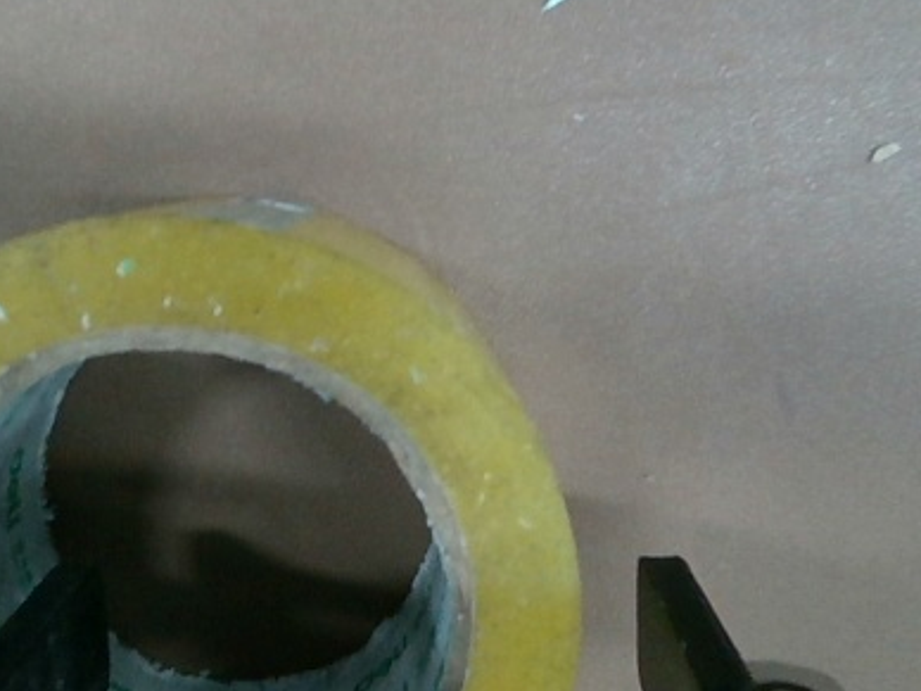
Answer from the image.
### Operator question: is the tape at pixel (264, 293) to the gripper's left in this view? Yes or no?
yes

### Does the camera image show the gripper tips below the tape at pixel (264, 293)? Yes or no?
yes

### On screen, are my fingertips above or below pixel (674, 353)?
below

